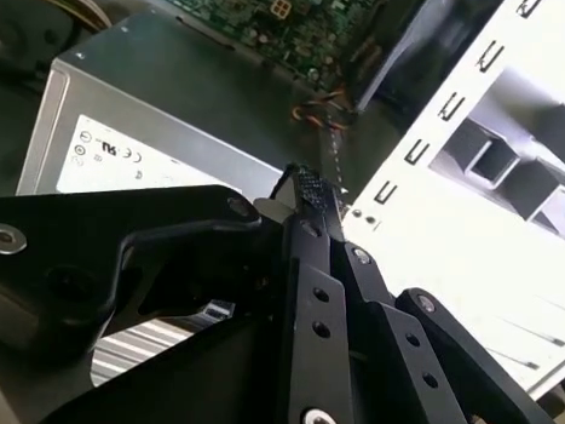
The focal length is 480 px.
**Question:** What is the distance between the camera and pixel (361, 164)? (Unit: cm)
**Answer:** 22.8 cm.

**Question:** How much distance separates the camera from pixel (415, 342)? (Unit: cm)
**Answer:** 9.2 cm.

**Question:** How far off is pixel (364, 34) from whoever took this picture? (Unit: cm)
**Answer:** 26.0 cm.

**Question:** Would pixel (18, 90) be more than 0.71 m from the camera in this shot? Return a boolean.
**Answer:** False

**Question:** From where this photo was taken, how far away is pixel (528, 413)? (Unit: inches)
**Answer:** 3.4 in.

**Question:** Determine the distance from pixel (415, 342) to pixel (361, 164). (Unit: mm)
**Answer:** 145 mm.

